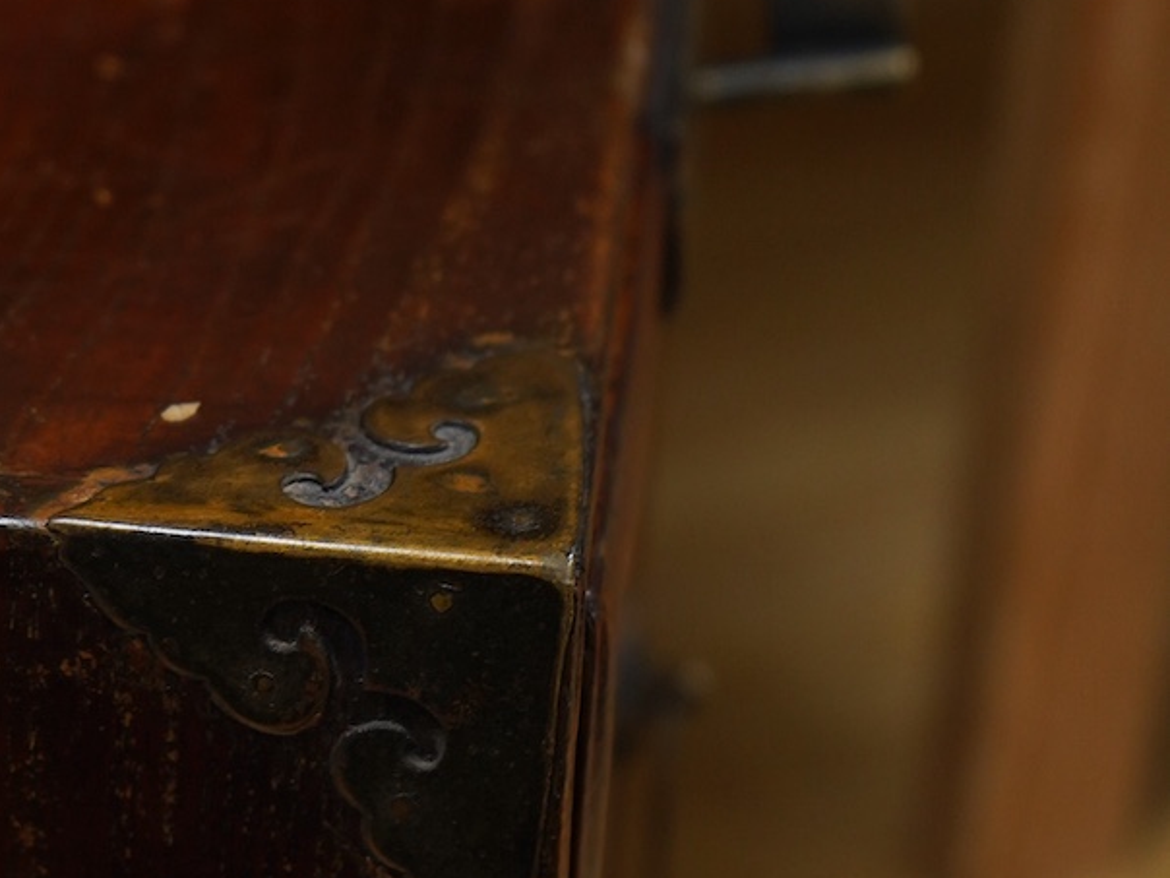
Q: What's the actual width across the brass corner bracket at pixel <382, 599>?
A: About 48 millimeters
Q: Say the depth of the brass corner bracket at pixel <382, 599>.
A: About 453 millimeters
